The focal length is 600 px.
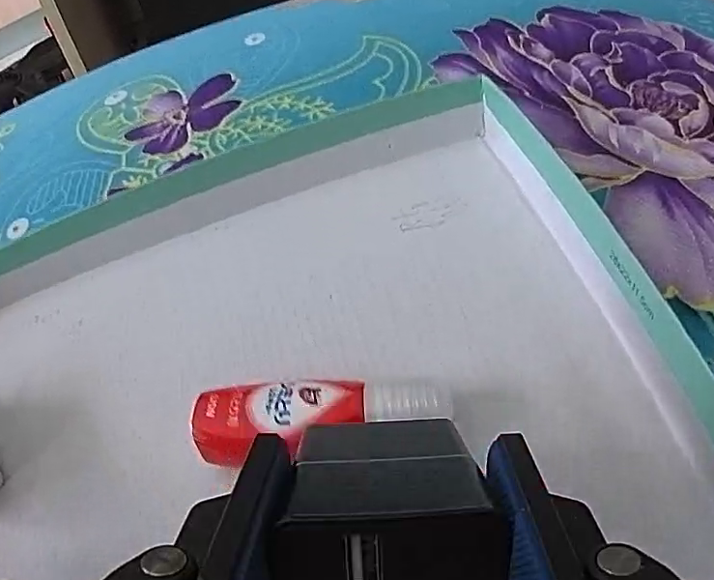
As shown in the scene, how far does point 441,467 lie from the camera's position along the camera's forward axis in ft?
0.36

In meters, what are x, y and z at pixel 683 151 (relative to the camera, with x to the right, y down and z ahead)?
(0.141, -0.061, 0.224)

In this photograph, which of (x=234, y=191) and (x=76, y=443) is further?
(x=234, y=191)

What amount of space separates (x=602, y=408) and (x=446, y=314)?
6.1 centimetres

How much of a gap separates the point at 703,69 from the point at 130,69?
0.34 m

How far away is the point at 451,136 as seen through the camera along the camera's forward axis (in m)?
0.25

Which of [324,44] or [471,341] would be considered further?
[324,44]

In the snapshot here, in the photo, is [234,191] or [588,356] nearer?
[588,356]

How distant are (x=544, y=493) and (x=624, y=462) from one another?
8.1 cm

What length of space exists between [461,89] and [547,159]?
5.5 cm

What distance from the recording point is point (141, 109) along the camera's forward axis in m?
0.32

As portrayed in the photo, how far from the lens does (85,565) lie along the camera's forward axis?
0.545 feet

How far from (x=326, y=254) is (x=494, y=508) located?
149 millimetres

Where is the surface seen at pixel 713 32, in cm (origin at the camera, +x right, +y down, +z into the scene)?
(20.9, -15.4, 28.1)

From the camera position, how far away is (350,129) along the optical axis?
237 mm

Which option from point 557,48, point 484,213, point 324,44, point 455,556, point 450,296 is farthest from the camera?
point 324,44

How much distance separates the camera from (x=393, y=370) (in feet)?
0.63

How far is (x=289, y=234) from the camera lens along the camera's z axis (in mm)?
237

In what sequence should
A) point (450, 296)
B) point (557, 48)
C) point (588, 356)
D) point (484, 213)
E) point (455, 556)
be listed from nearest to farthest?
point (455, 556)
point (588, 356)
point (450, 296)
point (484, 213)
point (557, 48)

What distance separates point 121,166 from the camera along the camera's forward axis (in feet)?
0.95

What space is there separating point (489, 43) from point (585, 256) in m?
0.16

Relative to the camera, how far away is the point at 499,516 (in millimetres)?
90

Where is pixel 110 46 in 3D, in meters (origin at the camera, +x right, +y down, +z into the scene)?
(-0.520, -0.508, 1.092)
